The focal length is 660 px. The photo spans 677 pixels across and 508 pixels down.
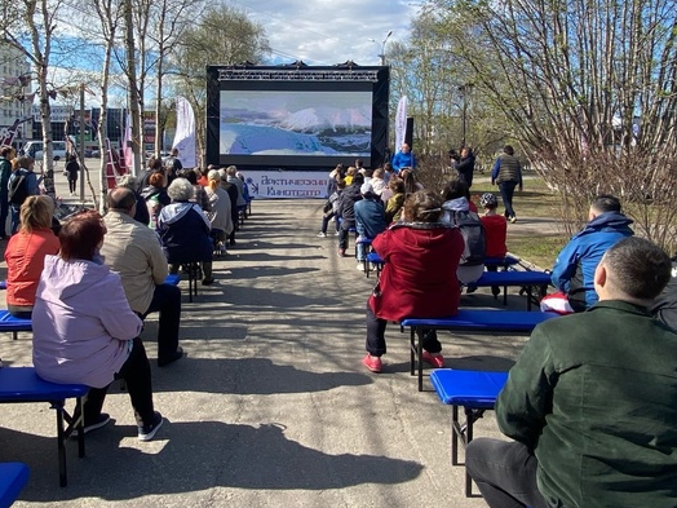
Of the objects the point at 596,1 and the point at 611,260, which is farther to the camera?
the point at 596,1

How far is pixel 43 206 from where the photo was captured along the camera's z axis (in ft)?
16.4

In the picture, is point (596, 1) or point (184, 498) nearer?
point (184, 498)

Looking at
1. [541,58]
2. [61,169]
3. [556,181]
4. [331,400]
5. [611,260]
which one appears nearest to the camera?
[611,260]

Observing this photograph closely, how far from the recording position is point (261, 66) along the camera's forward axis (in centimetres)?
1868

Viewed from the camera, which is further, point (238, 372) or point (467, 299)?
point (467, 299)

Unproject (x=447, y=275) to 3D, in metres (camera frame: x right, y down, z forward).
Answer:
(0.80, 0.14, 5.10)

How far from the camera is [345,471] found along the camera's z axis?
3.71 meters

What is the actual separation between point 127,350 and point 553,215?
15.0 meters

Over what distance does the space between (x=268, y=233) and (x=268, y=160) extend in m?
6.03

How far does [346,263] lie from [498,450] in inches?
298

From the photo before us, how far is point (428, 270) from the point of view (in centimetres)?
503

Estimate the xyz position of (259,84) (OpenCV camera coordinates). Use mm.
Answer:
(-2353, -4991, 18776)

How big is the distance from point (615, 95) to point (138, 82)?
15.4m

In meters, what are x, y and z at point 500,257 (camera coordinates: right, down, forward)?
(1.77, 0.01, 7.59)

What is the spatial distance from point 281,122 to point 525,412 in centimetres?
1732

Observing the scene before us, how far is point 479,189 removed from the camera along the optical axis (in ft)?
98.4

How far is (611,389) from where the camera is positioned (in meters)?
2.24

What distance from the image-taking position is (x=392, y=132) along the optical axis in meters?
39.2

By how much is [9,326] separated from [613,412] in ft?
13.9

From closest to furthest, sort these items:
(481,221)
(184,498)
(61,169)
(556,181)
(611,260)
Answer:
(611,260), (184,498), (481,221), (556,181), (61,169)

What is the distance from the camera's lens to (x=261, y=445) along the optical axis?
13.0 feet

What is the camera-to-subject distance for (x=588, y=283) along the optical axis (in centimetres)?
499
